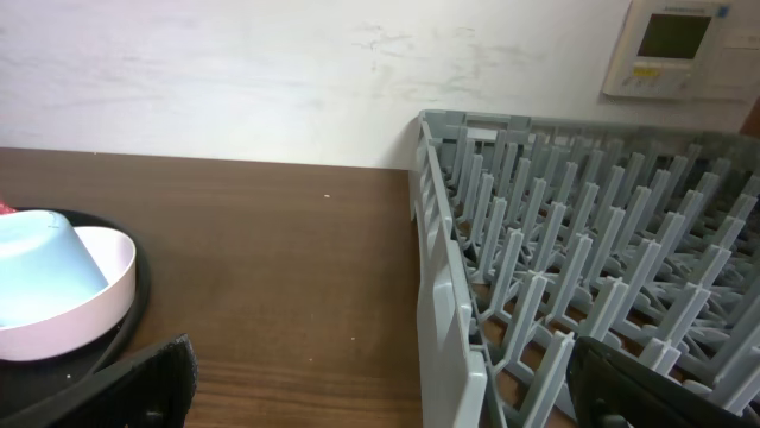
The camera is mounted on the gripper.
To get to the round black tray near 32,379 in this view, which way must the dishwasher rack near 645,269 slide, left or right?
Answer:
left
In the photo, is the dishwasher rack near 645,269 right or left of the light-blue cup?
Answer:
right
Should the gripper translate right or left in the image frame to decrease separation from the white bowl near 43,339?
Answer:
left
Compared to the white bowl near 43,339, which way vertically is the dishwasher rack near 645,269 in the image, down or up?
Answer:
up
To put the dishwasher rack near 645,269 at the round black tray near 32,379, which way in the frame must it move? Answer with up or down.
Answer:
down
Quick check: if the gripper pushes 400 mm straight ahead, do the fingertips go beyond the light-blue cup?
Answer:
yep
